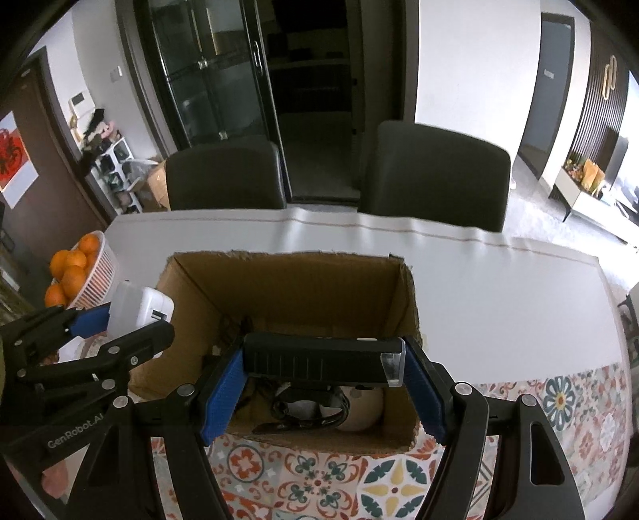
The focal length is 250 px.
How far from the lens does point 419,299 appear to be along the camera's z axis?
343 mm

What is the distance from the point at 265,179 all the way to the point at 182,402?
49.5 cm

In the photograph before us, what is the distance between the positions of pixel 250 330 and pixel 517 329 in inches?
15.71

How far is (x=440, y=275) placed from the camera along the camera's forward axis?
0.363 metres

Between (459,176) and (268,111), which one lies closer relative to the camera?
(459,176)

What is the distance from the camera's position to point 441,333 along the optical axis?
0.309 metres

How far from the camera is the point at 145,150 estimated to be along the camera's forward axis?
1240 mm

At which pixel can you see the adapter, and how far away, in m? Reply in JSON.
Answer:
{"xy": [140, 310], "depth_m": 0.116}

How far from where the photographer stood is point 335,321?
30.3cm

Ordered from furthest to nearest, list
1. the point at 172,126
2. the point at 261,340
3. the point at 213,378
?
the point at 172,126
the point at 261,340
the point at 213,378

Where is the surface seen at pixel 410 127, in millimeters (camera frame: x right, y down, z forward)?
(206, -350, 481)

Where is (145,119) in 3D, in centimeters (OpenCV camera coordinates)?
(-114.4, -100.7, 103.4)

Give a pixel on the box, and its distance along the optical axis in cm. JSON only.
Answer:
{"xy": [288, 276], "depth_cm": 22.8}

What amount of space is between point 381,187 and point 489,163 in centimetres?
29.1

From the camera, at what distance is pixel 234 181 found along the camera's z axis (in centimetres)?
50.7

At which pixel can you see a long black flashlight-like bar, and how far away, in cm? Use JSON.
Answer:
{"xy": [320, 360], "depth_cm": 9.7}

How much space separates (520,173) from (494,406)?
2982 mm

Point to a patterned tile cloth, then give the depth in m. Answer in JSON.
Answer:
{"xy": [399, 480], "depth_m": 0.204}

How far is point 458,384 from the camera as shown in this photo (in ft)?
0.236

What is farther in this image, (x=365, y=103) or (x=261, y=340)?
(x=365, y=103)

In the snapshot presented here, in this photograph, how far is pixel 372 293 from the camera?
0.774ft
